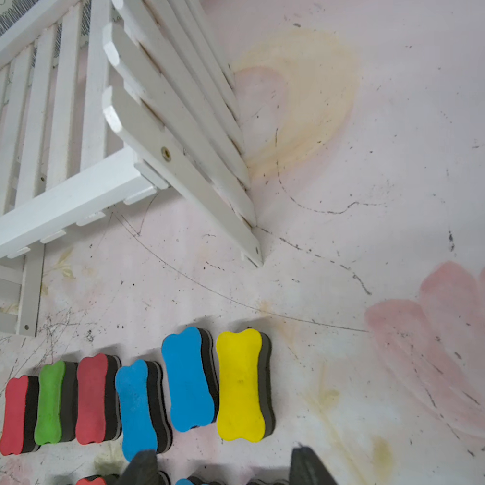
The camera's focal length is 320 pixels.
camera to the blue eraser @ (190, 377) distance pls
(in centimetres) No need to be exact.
~25 centimetres
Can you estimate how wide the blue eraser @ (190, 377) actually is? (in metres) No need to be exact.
~0.04 metres
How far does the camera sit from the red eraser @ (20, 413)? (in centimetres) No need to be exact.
~33 centimetres
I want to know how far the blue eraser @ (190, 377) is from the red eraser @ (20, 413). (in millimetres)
~205 millimetres
